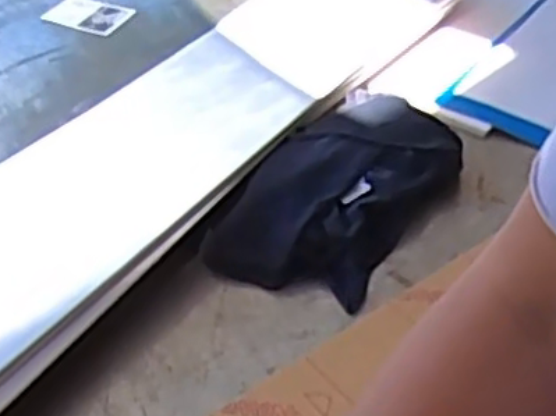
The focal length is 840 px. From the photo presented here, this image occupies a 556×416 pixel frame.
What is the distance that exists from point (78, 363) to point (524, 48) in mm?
710

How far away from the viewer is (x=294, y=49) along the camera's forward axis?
1.135 m

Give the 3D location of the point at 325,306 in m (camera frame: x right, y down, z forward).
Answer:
(0.043, 0.094, 0.829)

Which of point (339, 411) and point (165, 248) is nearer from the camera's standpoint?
point (339, 411)

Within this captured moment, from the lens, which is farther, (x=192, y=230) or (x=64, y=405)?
(x=192, y=230)

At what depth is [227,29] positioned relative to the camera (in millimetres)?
1119

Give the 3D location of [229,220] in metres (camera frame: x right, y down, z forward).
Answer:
(-0.051, 0.012, 0.867)

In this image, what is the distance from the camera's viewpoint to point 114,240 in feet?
2.984

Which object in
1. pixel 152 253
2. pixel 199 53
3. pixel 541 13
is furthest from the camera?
pixel 541 13

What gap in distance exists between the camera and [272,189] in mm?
879

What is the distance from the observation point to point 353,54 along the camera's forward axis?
114.3cm

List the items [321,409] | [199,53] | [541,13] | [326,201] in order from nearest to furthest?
1. [321,409]
2. [326,201]
3. [199,53]
4. [541,13]

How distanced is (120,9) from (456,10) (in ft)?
1.731

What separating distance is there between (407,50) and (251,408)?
1.969 ft

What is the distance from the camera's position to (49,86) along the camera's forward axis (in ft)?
3.871

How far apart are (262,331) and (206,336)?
5.3cm

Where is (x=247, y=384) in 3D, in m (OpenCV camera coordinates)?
(-0.029, 0.155, 0.761)

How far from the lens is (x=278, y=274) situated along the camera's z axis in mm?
850

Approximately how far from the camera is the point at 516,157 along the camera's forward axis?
0.984 meters

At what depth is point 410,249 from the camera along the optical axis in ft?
2.880

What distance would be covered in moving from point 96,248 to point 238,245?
0.161 metres

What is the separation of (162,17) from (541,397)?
102.9cm

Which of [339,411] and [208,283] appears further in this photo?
[208,283]
